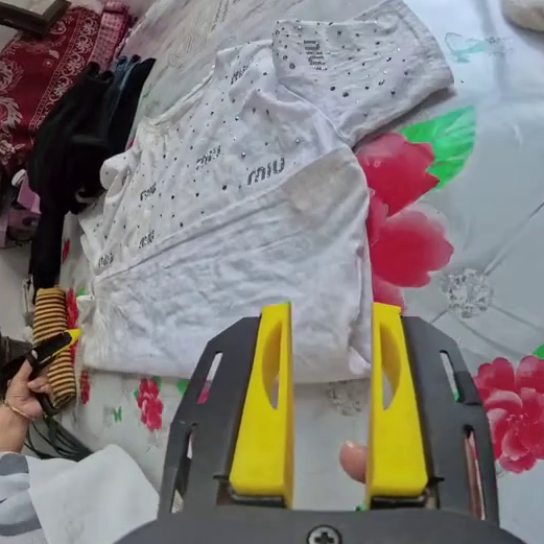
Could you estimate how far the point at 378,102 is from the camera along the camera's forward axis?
24.4 cm

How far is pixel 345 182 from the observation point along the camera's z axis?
0.24 meters

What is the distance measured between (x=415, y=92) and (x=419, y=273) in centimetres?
17.2

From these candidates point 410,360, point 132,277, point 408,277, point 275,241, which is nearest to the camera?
point 410,360

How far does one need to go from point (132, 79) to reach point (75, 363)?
0.79m

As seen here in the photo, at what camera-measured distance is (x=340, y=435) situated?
215 mm

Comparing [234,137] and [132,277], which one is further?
[132,277]

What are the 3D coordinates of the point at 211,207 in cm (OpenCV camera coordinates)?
(-7.9, -8.5, 37.7)

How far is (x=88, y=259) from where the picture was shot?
0.69 meters

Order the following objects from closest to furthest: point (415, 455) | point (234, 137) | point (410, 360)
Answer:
1. point (415, 455)
2. point (410, 360)
3. point (234, 137)

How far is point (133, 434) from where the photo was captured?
0.43 m

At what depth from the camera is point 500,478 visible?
129mm

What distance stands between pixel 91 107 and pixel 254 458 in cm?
76.2

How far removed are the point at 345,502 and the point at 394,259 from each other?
0.704ft

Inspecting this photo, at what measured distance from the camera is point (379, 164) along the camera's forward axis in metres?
0.24

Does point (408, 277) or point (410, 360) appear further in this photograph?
point (408, 277)

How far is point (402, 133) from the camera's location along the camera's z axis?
0.23 meters

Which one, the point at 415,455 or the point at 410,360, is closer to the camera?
the point at 415,455

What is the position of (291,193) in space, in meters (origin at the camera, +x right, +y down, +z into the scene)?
(0.019, -0.078, 0.288)

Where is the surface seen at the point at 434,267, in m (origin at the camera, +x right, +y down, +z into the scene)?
(0.121, -0.006, 0.196)

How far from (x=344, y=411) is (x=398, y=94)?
291 millimetres

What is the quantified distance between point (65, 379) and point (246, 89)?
80.6 cm

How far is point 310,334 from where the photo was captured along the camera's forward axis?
24.1 cm
